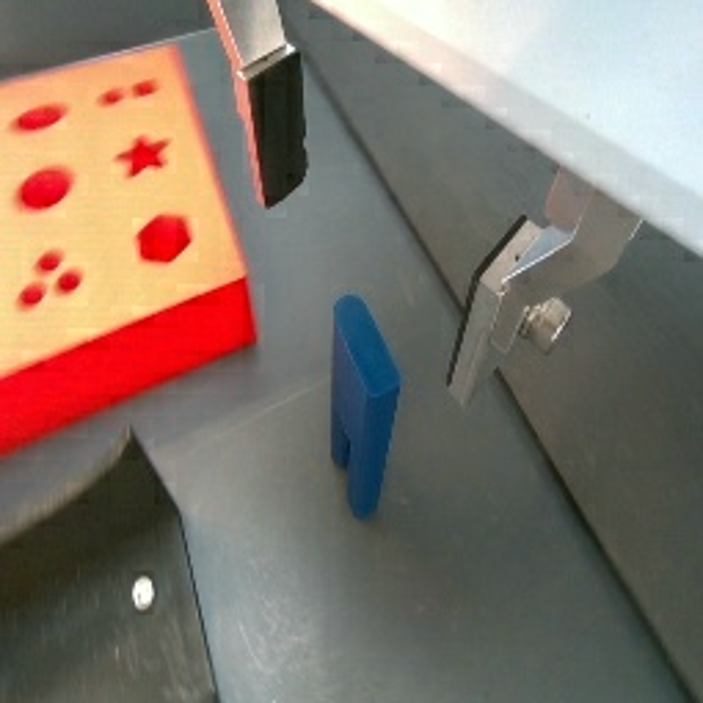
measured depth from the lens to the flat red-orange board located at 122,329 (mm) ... 238
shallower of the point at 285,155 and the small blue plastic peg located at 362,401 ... point at 285,155
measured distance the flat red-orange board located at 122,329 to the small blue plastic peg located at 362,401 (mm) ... 150
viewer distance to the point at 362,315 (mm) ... 180
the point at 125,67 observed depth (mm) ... 355
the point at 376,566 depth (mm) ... 234
